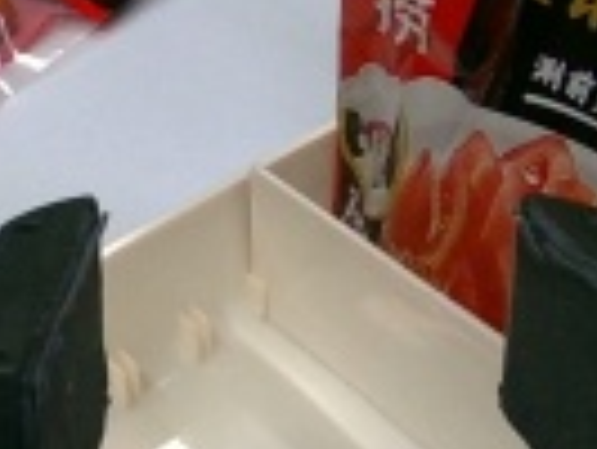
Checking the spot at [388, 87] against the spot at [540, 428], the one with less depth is the spot at [540, 428].
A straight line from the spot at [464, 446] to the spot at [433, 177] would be 7 centimetres long.
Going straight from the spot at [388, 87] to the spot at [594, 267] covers 17 centimetres.
